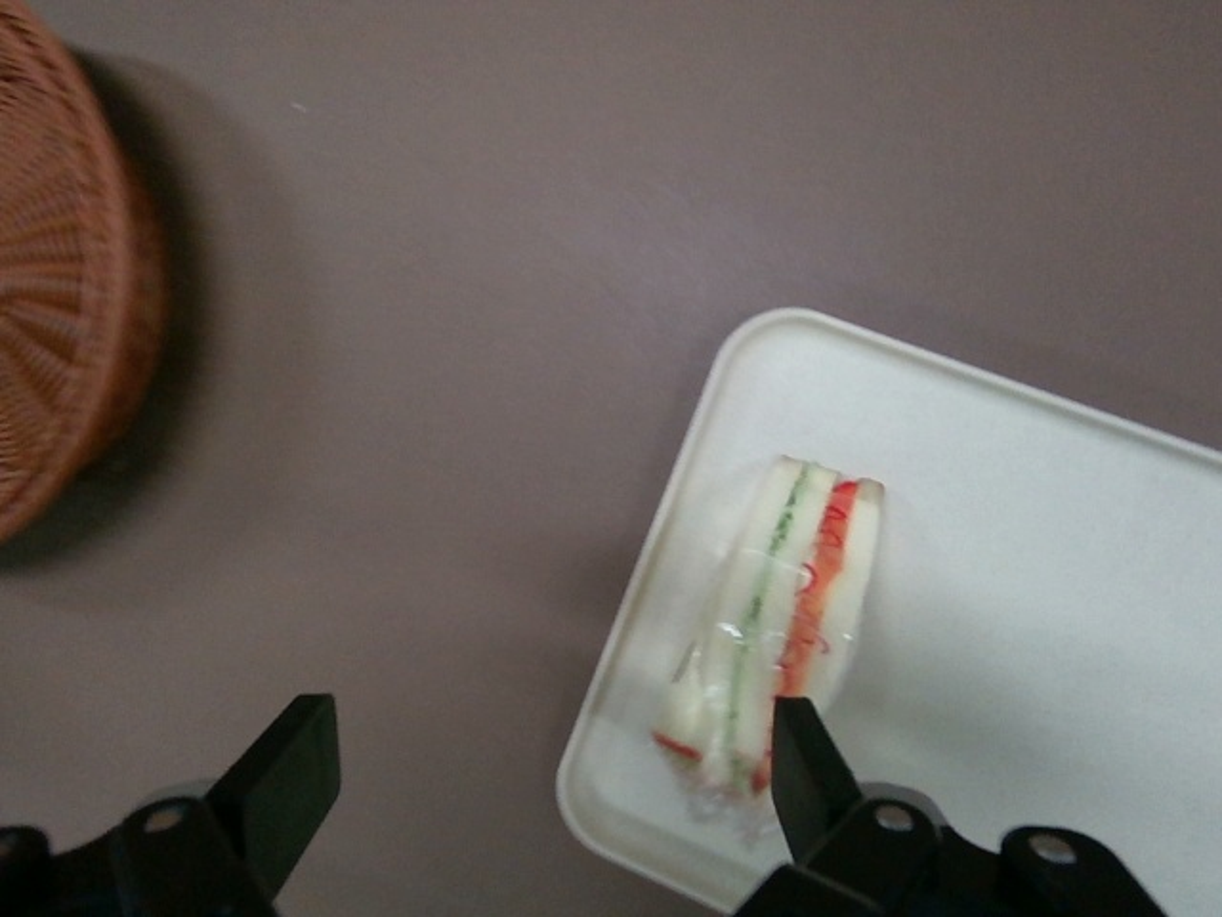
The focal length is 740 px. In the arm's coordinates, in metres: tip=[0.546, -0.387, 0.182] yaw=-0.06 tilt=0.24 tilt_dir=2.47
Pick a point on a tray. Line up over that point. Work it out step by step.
Tray: at (1037, 673)
Where the gripper would land: (665, 571)
Gap right in the picture: about 0.157 m
Gap up in the picture: about -0.041 m
Picture right, in the arm's axes = (cos(yaw), sin(yaw)) = (cos(-0.06), sin(-0.06)) = (0.998, -0.060)
Picture up, in the arm's axes = (-sin(yaw), cos(yaw)) = (0.060, 0.998)
Move = gap right * picture right + gap up * picture up = 0.157 * (0.998, -0.060) + (-0.041) * (0.060, 0.998) = (0.154, -0.050) m
New position = tip + move = (0.546, -0.387) + (0.154, -0.050) = (0.700, -0.437) m
Distance to move = sqrt(0.154^2 + (-0.050)^2) = 0.162 m
Lined up already (within 0.02 m)? 0.162 >= 0.02, so no
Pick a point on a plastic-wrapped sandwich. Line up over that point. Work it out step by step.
Plastic-wrapped sandwich: at (778, 625)
Where the gripper would land: (665, 571)
Gap right in the picture: about 0.049 m
Gap up in the picture: about -0.012 m
Picture right, in the arm's axes = (cos(yaw), sin(yaw)) = (cos(-0.06), sin(-0.06)) = (0.998, -0.060)
Picture up, in the arm's axes = (-sin(yaw), cos(yaw)) = (0.060, 0.998)
Move = gap right * picture right + gap up * picture up = 0.049 * (0.998, -0.060) + (-0.012) * (0.060, 0.998) = (0.048, -0.015) m
New position = tip + move = (0.546, -0.387) + (0.048, -0.015) = (0.594, -0.402) m
Distance to move = sqrt(0.048^2 + (-0.015)^2) = 0.050 m
Lined up already (within 0.02 m)? 0.050 >= 0.02, so no
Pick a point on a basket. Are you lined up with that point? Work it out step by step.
Basket: at (52, 329)
Where the gripper would land: (665, 571)
Gap right in the picture: about -0.316 m
Gap up in the picture: about 0.121 m
Picture right, in the arm's axes = (cos(yaw), sin(yaw)) = (cos(-0.06), sin(-0.06)) = (0.998, -0.060)
Picture up, in the arm's axes = (-sin(yaw), cos(yaw)) = (0.060, 0.998)
Move = gap right * picture right + gap up * picture up = -0.316 * (0.998, -0.060) + 0.121 * (0.060, 0.998) = (-0.308, 0.140) m
New position = tip + move = (0.546, -0.387) + (-0.308, 0.140) = (0.238, -0.247) m
Distance to move = sqrt((-0.308)^2 + 0.140^2) = 0.338 m
Lined up (within 0.02 m)? 0.338 >= 0.02, so no
